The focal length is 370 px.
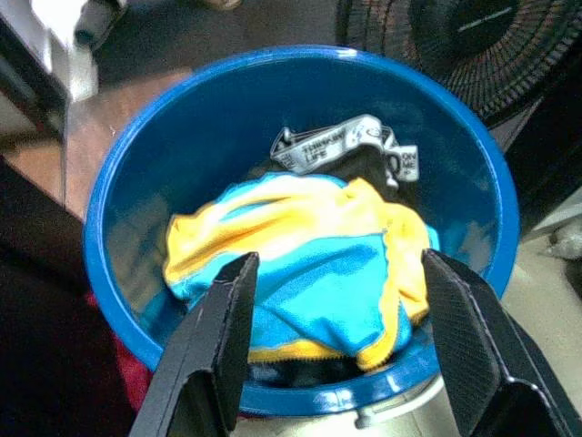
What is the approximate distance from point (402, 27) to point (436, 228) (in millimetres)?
234

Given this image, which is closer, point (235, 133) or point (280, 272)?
point (280, 272)

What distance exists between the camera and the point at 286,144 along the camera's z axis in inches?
16.60

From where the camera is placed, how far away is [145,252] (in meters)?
0.324

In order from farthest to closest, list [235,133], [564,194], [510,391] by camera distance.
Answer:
[564,194], [235,133], [510,391]

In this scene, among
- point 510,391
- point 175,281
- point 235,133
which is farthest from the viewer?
point 235,133

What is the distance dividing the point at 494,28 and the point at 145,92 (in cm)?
91.3

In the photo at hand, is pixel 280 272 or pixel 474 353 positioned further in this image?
pixel 280 272

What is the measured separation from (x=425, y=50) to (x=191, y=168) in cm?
31.0

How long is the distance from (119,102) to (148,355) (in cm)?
100.9

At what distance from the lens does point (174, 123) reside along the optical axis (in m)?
0.340

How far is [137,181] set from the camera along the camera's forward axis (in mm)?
316

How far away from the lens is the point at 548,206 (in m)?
0.688

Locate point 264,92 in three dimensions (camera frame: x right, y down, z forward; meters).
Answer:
(-0.031, -0.128, 0.375)

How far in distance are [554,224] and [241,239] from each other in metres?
0.710

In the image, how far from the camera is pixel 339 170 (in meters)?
0.377

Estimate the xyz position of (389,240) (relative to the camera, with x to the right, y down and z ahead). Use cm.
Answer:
(8.0, 1.8, 31.3)

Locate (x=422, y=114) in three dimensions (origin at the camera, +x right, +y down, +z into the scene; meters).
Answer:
(0.117, -0.096, 0.338)

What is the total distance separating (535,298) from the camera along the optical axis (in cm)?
77.6

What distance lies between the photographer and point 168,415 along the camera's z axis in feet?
0.203

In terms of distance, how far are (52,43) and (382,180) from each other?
1148mm

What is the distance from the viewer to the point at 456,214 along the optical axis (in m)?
0.330

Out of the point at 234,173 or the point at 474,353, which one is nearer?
the point at 474,353
